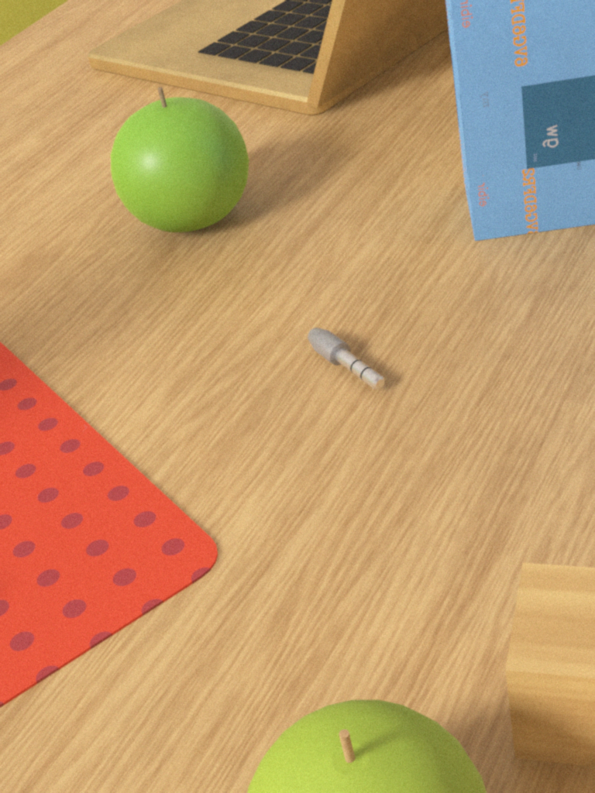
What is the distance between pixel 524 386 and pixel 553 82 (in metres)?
0.144

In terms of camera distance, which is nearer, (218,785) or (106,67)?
(218,785)

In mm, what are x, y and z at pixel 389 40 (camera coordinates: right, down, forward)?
(56, -219, 743)

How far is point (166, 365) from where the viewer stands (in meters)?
0.553

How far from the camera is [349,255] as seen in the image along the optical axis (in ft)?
1.970

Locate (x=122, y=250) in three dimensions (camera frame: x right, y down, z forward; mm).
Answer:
(-94, -78, 645)

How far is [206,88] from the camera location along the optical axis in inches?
30.86

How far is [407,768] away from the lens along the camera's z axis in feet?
0.971

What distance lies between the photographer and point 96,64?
850 mm

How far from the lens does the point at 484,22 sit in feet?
1.712

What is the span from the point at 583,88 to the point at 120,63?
395 mm

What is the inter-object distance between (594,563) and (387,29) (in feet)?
1.393

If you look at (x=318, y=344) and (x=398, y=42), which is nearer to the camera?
(x=318, y=344)

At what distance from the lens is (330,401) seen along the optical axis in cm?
51.1

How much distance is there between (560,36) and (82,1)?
0.564m

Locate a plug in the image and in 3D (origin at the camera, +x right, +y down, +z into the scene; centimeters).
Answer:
(343, 356), at (2.0, -1.7, 52.0)

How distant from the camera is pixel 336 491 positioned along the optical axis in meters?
0.466
